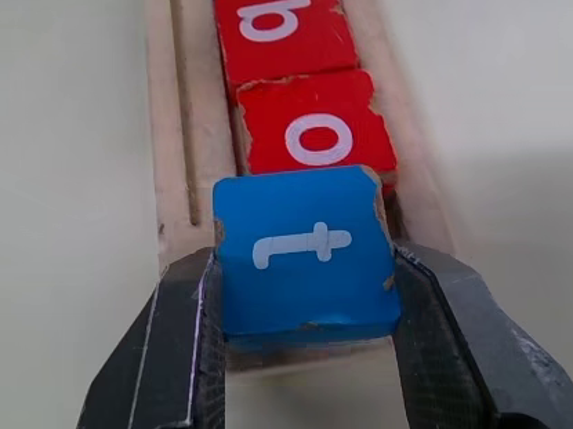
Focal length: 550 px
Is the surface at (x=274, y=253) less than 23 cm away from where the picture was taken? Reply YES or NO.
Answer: YES
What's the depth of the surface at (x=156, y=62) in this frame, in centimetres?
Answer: 13.1
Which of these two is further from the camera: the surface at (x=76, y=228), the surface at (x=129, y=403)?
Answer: surface at (x=76, y=228)
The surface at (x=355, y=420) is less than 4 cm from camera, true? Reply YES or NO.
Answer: NO
